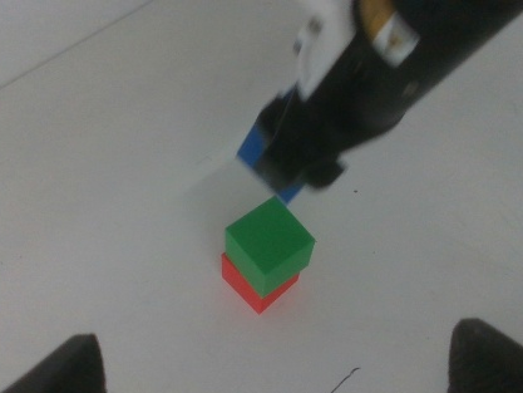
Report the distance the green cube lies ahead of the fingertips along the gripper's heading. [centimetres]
28.2 centimetres
